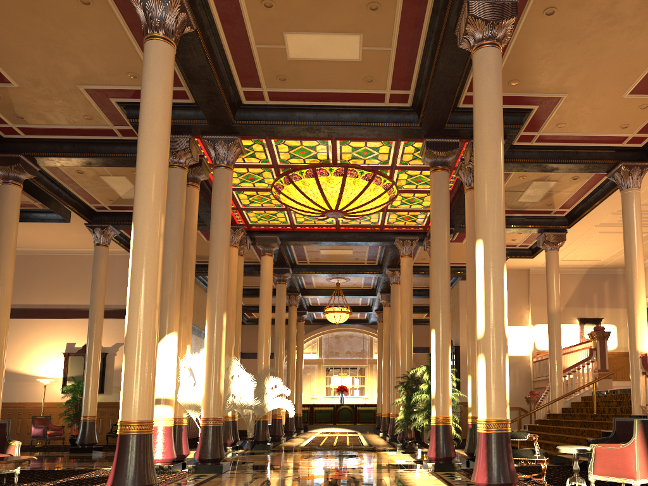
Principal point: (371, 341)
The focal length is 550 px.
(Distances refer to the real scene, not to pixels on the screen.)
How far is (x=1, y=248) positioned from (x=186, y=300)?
3.61 metres

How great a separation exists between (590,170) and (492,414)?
7490 millimetres

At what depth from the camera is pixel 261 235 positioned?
602 inches

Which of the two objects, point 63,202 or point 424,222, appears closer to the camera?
point 63,202

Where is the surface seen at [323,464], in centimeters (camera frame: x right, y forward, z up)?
(-81, 1051, -236)

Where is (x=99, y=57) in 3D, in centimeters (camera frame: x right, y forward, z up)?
(-400, 811, 418)

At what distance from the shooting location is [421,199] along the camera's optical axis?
44.5ft

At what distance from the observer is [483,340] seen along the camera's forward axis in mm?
6172

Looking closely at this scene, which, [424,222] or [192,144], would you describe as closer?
[192,144]

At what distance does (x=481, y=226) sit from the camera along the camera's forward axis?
634 centimetres

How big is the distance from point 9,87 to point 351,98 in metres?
5.51

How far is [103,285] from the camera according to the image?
1439 cm

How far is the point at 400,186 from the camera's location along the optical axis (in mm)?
12785

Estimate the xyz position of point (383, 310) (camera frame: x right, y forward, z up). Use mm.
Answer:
(672, 23033, 1282)

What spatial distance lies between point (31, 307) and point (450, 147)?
14.8 m

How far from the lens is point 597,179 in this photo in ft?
40.9

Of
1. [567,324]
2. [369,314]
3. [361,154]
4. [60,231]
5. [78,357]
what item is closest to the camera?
[361,154]

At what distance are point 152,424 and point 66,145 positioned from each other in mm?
7403

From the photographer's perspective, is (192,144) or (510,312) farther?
(510,312)

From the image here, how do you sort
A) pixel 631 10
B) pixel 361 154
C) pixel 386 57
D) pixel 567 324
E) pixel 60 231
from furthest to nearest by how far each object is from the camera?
pixel 567 324 → pixel 60 231 → pixel 361 154 → pixel 386 57 → pixel 631 10

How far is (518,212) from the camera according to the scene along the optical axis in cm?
1450

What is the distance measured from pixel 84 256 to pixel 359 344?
16451 mm

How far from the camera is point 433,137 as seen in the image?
32.4 ft
